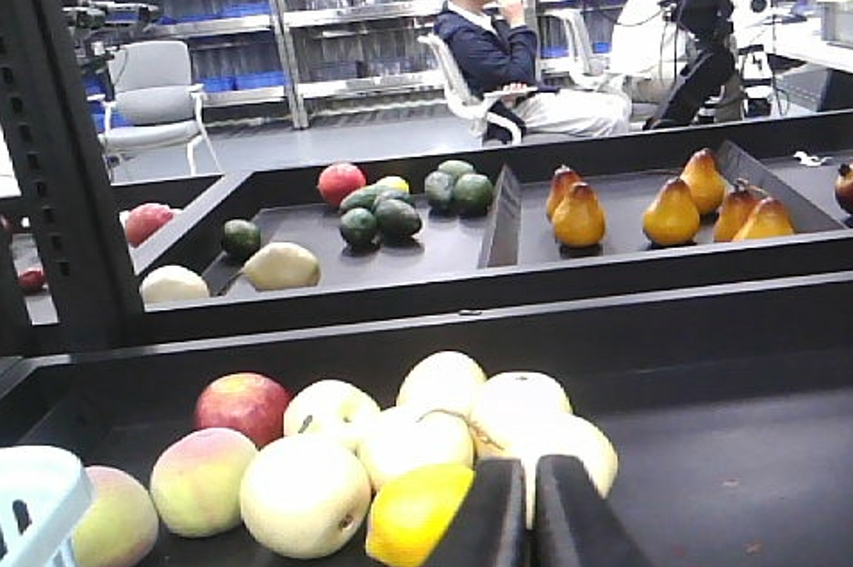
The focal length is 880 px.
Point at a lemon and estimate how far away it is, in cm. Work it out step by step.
Position in the image: (413, 510)
Edge pixels: (384, 564), (438, 463)
Apparent span = √((438 - 384)² + (564 - 463)²) = 115 px
Physical span ≈ 7.1 cm
Depth = focal length · physical span / apparent span = 880 · 7.1 / 115 = 54.3 cm
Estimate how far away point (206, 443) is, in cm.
65.0
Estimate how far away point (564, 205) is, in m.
1.184
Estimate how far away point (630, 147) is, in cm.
158.5
